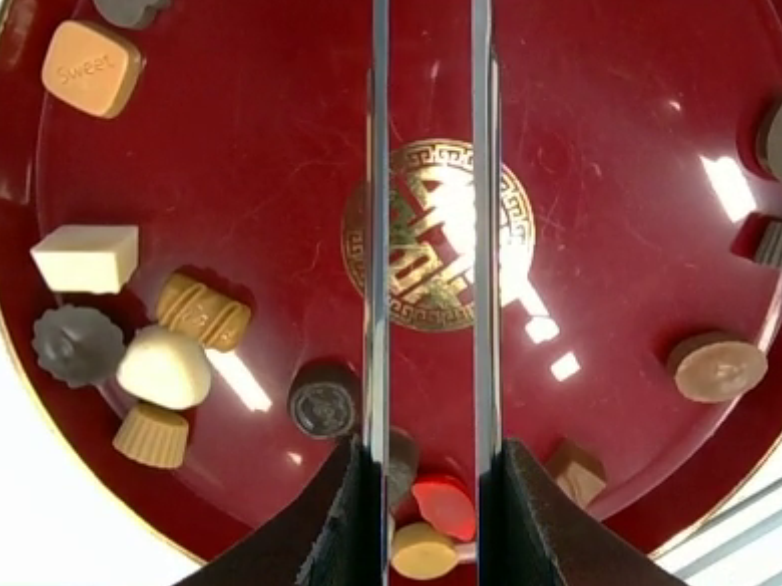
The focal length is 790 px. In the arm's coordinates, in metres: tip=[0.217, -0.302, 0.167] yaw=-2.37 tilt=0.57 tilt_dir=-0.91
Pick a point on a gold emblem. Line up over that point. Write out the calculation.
Gold emblem: at (432, 171)
Going straight down, the gripper lands at: (404, 288)
Error right in the picture ≈ 0.010 m
Error up in the picture ≈ 0.042 m
Picture right, in the arm's axes = (cos(yaw), sin(yaw)) = (cos(-2.37), sin(-2.37)) = (-0.717, -0.697)
Picture up, in the arm's axes = (-sin(yaw), cos(yaw)) = (0.697, -0.717)
Move = error right · picture right + error up · picture up = 0.010 · (-0.717, -0.697) + 0.042 · (0.697, -0.717) = (0.022, -0.037) m
New position = tip + move = (0.217, -0.302) + (0.022, -0.037) = (0.239, -0.339) m
Distance to move = √(0.022² + (-0.037)²) = 0.043 m
Lined up already (within 0.02 m)? 0.043 ≥ 0.02, so no
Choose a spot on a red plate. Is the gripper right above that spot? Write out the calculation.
Red plate: at (636, 87)
Going straight down, the gripper lands at: (404, 288)
Error right in the picture ≈ 0.082 m
Error up in the picture ≈ 0.071 m
Picture right, in the arm's axes = (cos(yaw), sin(yaw)) = (cos(-2.37), sin(-2.37)) = (-0.717, -0.697)
Picture up, in the arm's axes = (-sin(yaw), cos(yaw)) = (0.697, -0.717)
Move = error right · picture right + error up · picture up = 0.082 · (-0.717, -0.697) + 0.071 · (0.697, -0.717) = (-0.009, -0.108) m
New position = tip + move = (0.217, -0.302) + (-0.009, -0.108) = (0.208, -0.410) m
Distance to move = √((-0.009)² + (-0.108)²) = 0.108 m
Lined up (within 0.02 m)? 0.108 ≥ 0.02, so no
